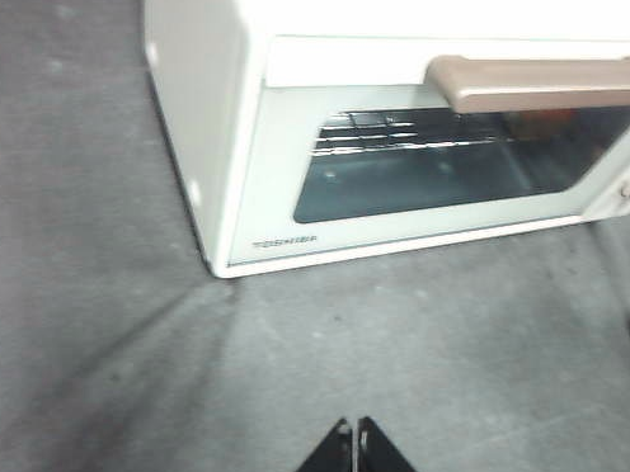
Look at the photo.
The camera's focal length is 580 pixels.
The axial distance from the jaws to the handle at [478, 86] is 5.8 in.
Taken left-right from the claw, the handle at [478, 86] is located 2.0 in to the right.
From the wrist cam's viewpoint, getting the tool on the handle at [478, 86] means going up.
